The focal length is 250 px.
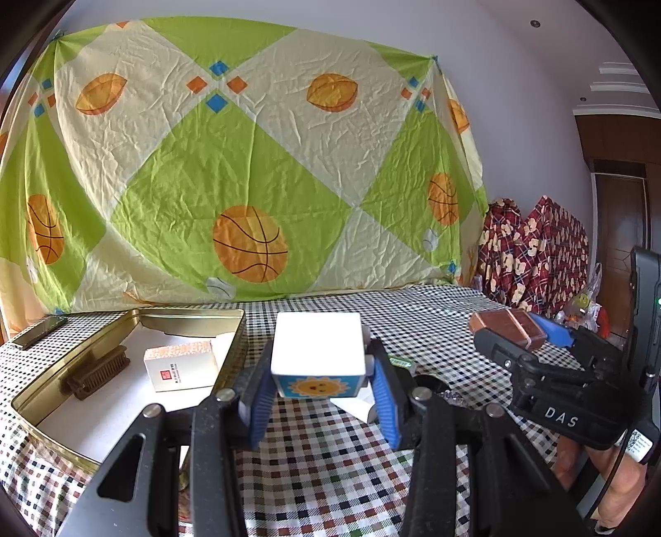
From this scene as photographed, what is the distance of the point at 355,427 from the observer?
19.7 centimetres

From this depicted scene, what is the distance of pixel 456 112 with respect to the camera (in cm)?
62.8

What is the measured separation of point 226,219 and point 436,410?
1.599 feet

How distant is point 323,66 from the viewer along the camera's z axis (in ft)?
1.507

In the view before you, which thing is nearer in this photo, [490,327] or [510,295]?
[490,327]

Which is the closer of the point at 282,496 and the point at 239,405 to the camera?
the point at 239,405

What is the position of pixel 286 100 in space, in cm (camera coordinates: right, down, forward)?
(-8.1, -40.4, 45.1)

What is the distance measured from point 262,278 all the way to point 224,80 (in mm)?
458

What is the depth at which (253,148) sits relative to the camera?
451 mm

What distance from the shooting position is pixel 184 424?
0.211 ft

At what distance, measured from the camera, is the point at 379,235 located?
1.989ft

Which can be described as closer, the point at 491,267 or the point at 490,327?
the point at 490,327

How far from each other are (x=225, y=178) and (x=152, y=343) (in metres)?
0.333

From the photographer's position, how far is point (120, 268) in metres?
0.409

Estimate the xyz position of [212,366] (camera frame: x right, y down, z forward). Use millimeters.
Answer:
(-114, 87, 234)

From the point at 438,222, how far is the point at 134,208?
76.5 cm

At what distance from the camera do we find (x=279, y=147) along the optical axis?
1.547 ft
